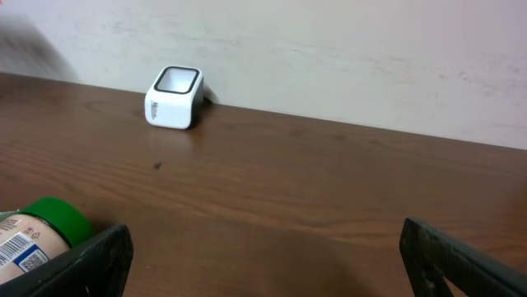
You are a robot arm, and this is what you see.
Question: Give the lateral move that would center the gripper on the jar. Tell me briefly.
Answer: Approximately 17.4 cm to the left.

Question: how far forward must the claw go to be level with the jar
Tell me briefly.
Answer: 9.3 cm more.

